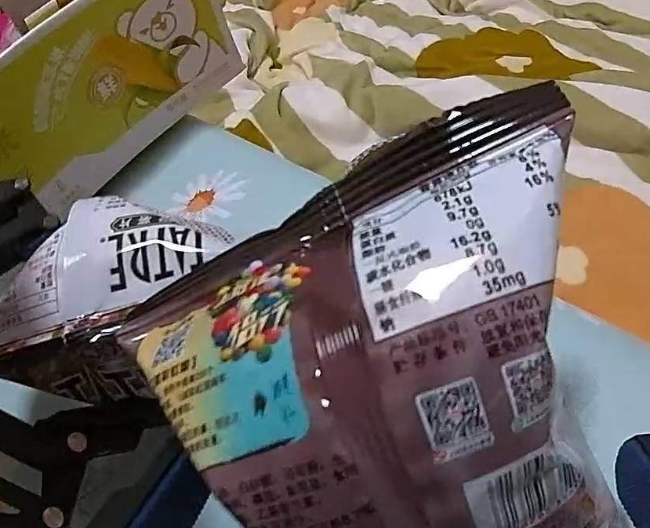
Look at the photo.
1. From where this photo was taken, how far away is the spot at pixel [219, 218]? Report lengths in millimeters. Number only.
262
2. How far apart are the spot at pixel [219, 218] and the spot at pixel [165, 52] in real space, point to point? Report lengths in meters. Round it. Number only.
0.13
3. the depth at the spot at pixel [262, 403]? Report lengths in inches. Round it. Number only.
3
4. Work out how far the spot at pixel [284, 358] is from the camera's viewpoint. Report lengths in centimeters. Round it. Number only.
8
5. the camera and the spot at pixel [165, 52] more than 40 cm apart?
No
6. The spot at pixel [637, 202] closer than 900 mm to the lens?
Yes
